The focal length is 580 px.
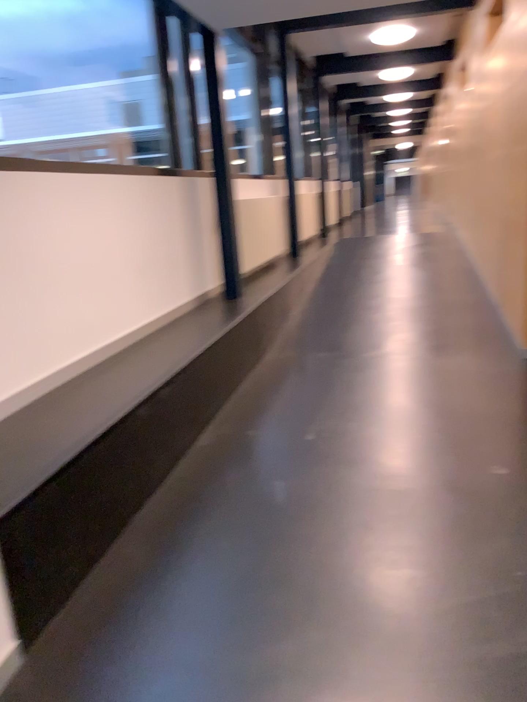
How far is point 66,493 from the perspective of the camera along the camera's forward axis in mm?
2188

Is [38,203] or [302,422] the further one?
[302,422]

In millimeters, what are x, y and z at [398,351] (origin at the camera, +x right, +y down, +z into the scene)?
(1104, 63, 4746)

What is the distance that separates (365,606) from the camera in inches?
76.7

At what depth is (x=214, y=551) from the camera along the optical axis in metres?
2.31

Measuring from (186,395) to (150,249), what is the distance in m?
1.30

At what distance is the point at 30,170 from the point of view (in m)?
2.85

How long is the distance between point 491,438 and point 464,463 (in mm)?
359

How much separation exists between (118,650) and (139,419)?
1.20 meters

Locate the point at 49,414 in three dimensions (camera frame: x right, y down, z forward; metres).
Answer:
(-0.92, 0.31, 2.52)

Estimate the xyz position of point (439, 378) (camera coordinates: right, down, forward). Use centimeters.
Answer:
(124, 25, 410)

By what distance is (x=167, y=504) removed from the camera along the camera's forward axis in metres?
2.69

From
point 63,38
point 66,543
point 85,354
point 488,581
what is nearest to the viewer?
point 488,581

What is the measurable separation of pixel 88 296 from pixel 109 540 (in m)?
1.52

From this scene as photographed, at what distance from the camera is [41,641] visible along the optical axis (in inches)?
74.4

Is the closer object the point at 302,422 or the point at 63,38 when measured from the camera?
the point at 302,422

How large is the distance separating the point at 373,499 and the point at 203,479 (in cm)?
85

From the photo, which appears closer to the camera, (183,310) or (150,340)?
(150,340)

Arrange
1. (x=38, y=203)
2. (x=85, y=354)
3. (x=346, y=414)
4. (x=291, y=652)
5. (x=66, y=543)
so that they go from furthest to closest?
(x=346, y=414) > (x=85, y=354) > (x=38, y=203) > (x=66, y=543) > (x=291, y=652)

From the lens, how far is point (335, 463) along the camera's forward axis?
9.81ft

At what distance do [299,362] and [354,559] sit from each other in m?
2.57

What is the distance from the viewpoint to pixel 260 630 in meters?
1.87

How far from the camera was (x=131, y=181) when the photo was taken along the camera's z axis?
3.94 m
